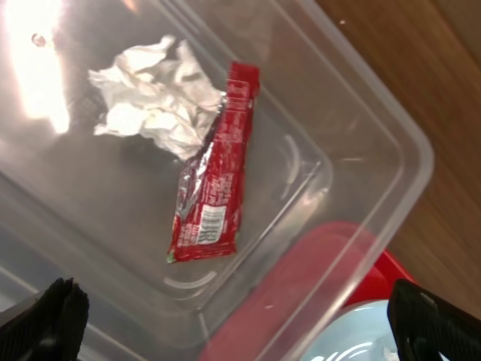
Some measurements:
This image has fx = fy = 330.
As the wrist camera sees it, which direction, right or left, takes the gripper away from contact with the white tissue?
right

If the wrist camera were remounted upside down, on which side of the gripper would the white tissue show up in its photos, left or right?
right

